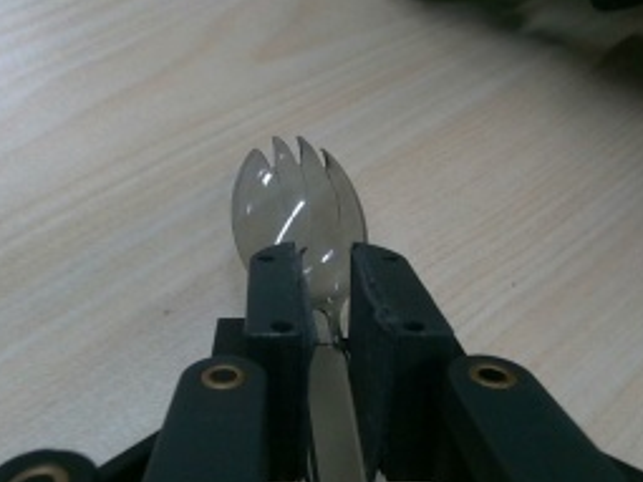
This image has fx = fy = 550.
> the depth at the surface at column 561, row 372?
13.4 centimetres
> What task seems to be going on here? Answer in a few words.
Gripping a spork
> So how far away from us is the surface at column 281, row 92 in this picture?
17.0 centimetres
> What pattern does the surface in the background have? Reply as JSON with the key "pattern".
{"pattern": "wood grain"}
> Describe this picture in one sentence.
A dark gripper holds a shiny spork above a light wood-grain surface, with something dark and blurry in the top right corner.
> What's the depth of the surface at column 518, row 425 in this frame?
6.3 centimetres
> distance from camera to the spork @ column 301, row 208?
13.2 centimetres
